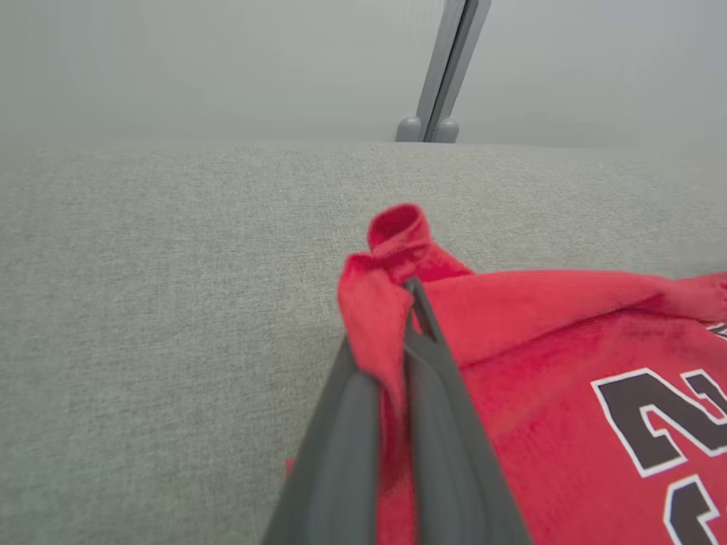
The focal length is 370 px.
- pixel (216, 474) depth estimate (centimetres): 13.8
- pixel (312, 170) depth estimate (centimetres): 26.9
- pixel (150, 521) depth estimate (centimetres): 12.8
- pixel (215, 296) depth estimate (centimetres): 18.6
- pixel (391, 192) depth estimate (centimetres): 25.9
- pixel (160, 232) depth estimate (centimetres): 21.0
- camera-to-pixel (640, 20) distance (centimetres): 52.1
